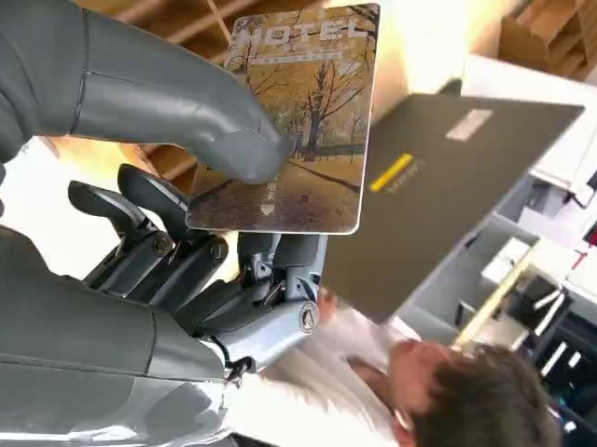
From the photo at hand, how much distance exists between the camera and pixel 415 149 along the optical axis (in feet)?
1.76

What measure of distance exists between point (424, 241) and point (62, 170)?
34.5cm

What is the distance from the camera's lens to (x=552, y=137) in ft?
1.47

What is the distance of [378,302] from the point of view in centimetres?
38.3

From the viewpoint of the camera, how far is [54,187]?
33.7 cm

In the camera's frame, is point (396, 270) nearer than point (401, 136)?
Yes

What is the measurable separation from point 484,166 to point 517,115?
9.6 cm

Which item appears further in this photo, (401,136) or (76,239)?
(401,136)

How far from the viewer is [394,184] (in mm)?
501

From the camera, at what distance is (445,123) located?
548 mm

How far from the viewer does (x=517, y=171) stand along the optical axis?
434 millimetres

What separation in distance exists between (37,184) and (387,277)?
325mm

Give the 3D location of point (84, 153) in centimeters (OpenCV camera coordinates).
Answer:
(-18.7, -6.1, 34.3)

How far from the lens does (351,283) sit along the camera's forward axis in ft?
1.36

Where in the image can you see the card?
(301, 122)

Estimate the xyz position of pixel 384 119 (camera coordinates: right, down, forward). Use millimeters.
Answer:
(131, -159, 623)

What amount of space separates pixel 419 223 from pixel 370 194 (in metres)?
0.09
